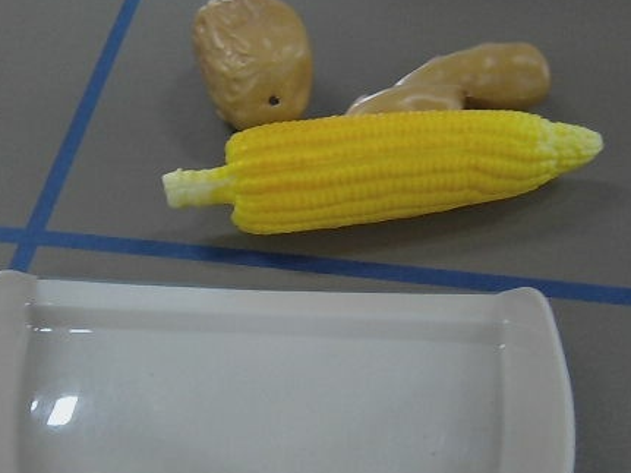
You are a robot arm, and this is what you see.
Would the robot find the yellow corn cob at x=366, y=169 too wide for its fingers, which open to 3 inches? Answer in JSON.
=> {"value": false}
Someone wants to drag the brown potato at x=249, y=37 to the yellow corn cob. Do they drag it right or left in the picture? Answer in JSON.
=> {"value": "right"}
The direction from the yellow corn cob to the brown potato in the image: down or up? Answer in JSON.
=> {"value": "up"}
